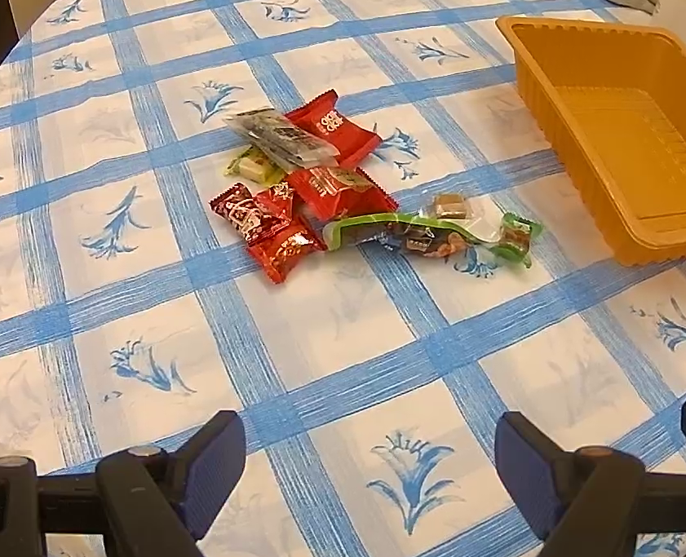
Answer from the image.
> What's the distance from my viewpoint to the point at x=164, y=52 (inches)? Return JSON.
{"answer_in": 21.6}
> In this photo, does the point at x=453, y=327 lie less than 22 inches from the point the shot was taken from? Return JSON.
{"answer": true}
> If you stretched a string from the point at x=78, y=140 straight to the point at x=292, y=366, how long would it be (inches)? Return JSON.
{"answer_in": 10.9}
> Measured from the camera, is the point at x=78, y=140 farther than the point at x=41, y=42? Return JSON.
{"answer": false}
